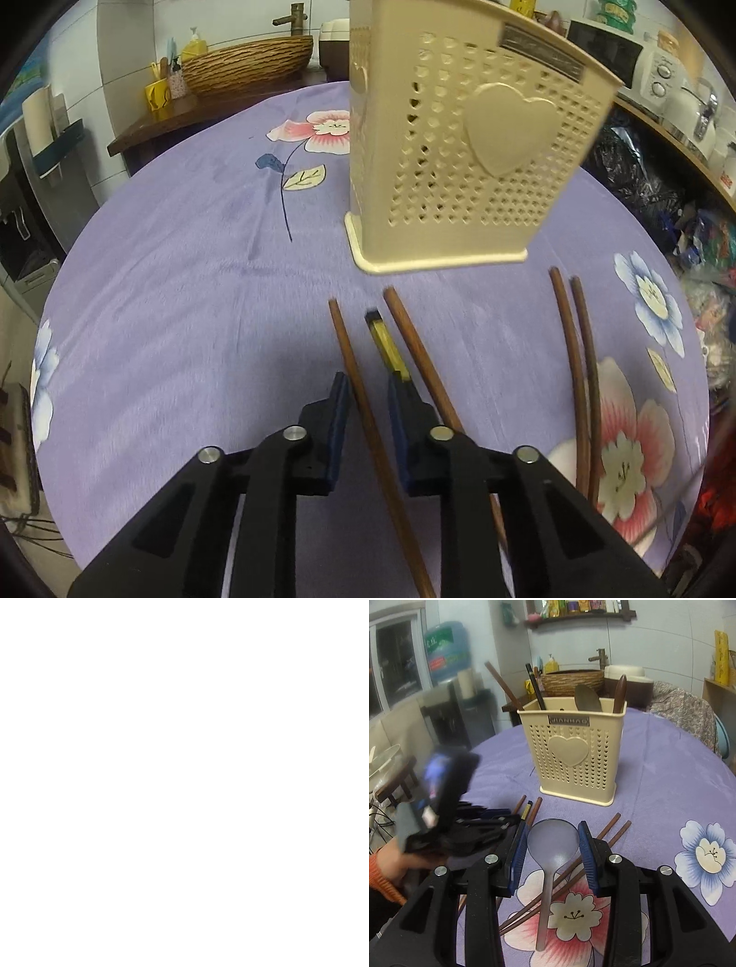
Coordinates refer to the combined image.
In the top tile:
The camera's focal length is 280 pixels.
Query: Which is the more distant of point [594, 427] and point [418, 454]? Tell me briefly.
Result: As for point [594, 427] and point [418, 454], the farther away is point [594, 427].
Query: I'd like the distance from the camera to the round wooden chopstick at [369, 414]. I need it in centimeters. Tell me briefly.
Result: In this image, the depth of the round wooden chopstick at [369, 414] is roughly 12.0 centimeters.
Query: How much is the distance from the round wooden chopstick at [369, 414] to point [418, 454], in centimeters? Tell me briefly.
Result: The straight-line distance between the round wooden chopstick at [369, 414] and point [418, 454] is 5.0 centimeters.
